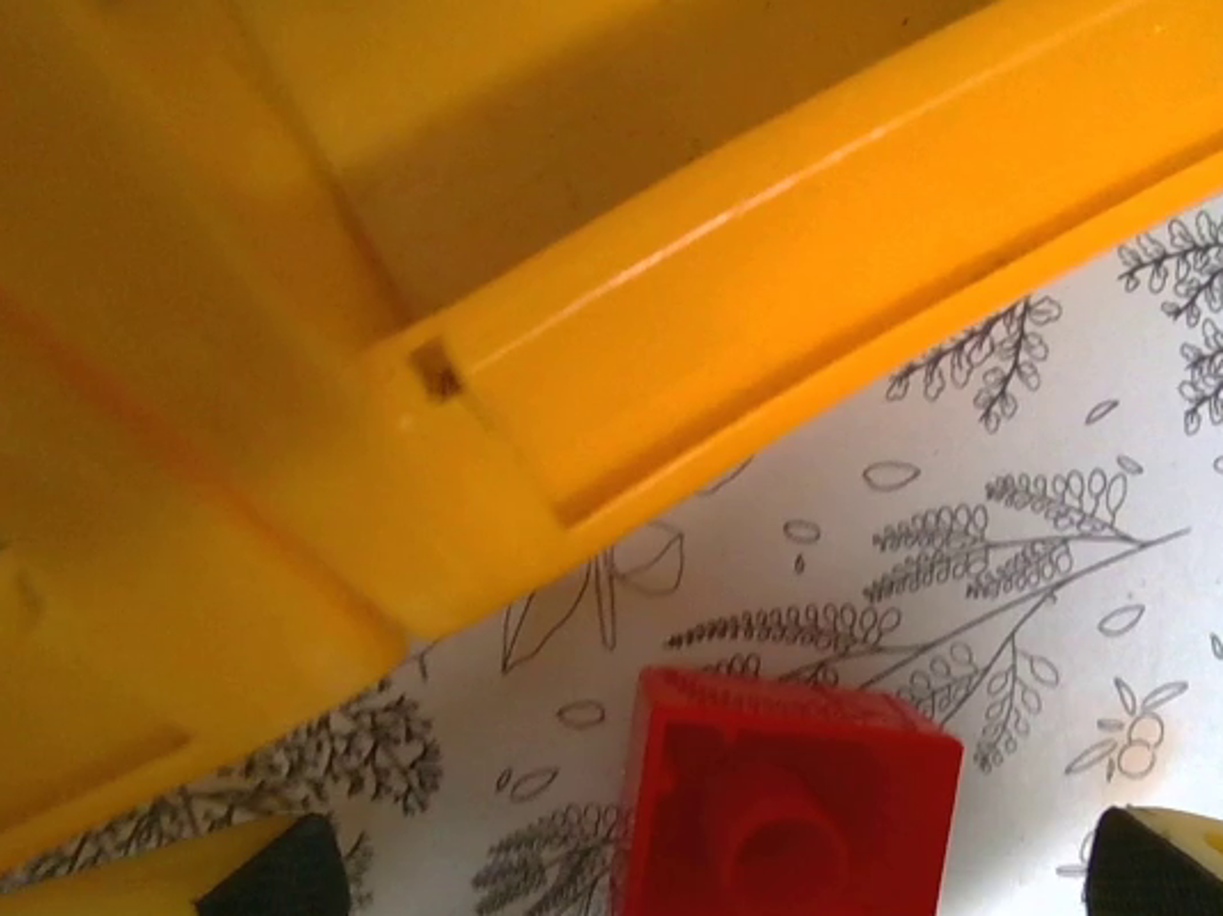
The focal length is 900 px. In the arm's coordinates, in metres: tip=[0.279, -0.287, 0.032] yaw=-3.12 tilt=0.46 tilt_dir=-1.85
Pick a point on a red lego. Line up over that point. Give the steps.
Red lego: pixel (793, 807)
Where the gripper would land: (714, 854)
Error right in the picture ≈ 0.007 m
Error up in the picture ≈ 0.006 m
Picture right, in the arm's axes = (cos(yaw), sin(yaw)) = (cos(-3.12), sin(-3.12)) = (-1.000, -0.022)
Picture up, in the arm's axes = (-sin(yaw), cos(yaw)) = (0.022, -1.000)
Move = error right × picture right + error up × picture up = 0.007 × (-1.000, -0.022) + 0.006 × (0.022, -1.000) = (-0.007, -0.006) m
Goal = tip + move = (0.279, -0.287) + (-0.007, -0.006) = (0.272, -0.293) m
Distance to move = √((-0.007)² + (-0.006)²) = 0.009 m
Lined up before the move (within 0.02 m)? 0.009 < 0.02, so yes
